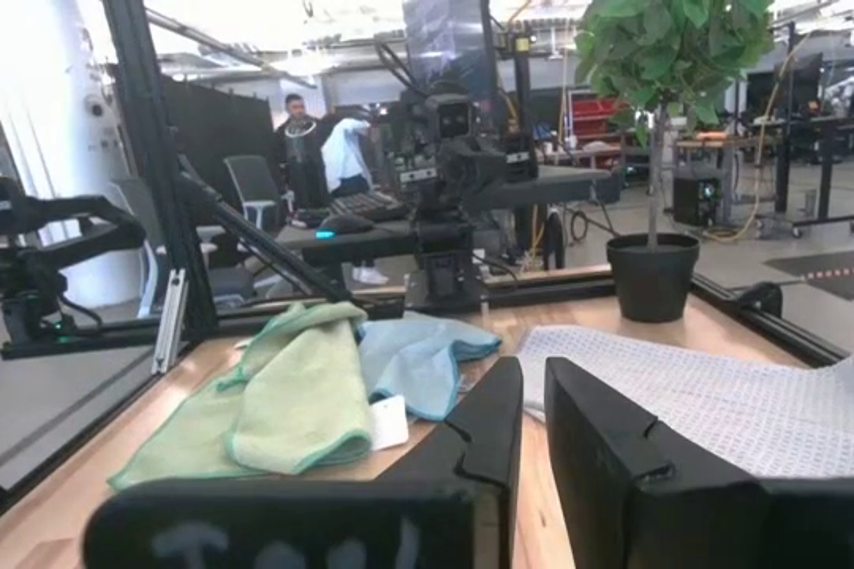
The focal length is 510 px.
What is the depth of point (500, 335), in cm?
67.8
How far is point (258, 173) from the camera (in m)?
3.814
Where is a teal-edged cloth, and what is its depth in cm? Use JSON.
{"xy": [415, 348], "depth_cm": 59.7}
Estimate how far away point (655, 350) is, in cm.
56.7
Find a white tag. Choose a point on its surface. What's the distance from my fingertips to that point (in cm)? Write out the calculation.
Where the fingertips would meet: pixel (532, 375), depth ≈ 10.9 cm
White tag: pixel (388, 411), depth ≈ 46.7 cm
Forward = object depth - fingertip depth = 46.7 - 10.9 = 35.8 cm
Right of the fingertips ≈ -9.7 cm
Down from the fingertips ≈ 9.4 cm
Straight-line distance = sqrt(forward^2 + right^2 + down^2) = sqrt(35.8^2 + (-9.7)^2 + 9.4^2) = 38.3 cm
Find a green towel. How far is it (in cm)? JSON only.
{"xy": [275, 419], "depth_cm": 48.1}
